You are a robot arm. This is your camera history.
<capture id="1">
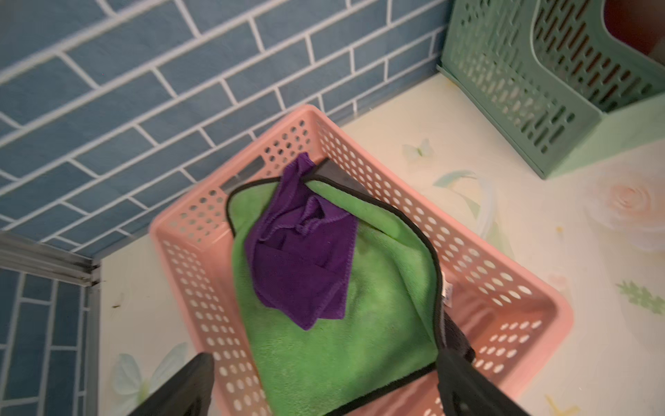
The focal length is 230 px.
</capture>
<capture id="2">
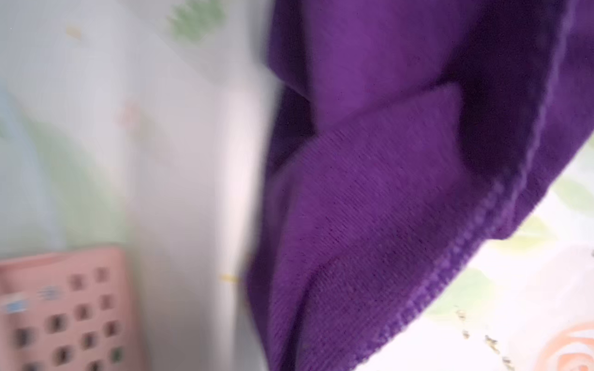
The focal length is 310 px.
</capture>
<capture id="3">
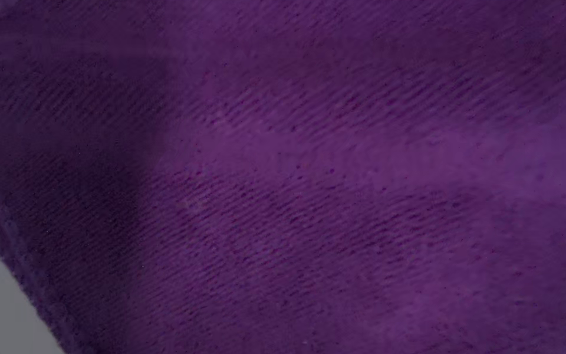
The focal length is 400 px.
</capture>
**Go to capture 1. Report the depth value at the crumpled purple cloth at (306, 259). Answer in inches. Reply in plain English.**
The camera is 11.4 inches from the crumpled purple cloth at (306, 259).

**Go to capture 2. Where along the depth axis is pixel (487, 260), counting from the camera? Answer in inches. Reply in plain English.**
Estimated at 5.8 inches.

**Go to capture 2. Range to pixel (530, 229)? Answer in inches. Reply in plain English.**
Depth: 5.6 inches.

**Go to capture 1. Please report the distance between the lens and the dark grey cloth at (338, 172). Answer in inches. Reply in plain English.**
13.1 inches, roughly.

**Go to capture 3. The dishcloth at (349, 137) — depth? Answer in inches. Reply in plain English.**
Approximately 3.2 inches.

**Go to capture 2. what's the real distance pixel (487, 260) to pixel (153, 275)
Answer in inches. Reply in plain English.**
It comes to 7.7 inches.

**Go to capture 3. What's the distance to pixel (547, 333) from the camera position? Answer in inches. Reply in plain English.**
About 3.5 inches.

